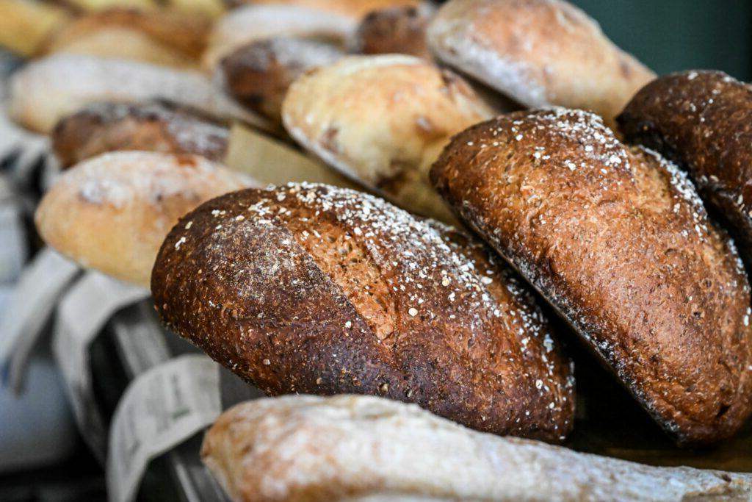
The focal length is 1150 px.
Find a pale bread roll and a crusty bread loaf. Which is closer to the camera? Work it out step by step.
Pale bread roll: at (110, 84), depth ≈ 101.2 cm
Crusty bread loaf: at (363, 308), depth ≈ 57.3 cm
Compare the depths: 57.3 < 101.2
Closer to the camera: crusty bread loaf
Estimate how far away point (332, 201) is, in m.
0.604
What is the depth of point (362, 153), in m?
0.701
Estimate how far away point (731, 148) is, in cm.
60.5
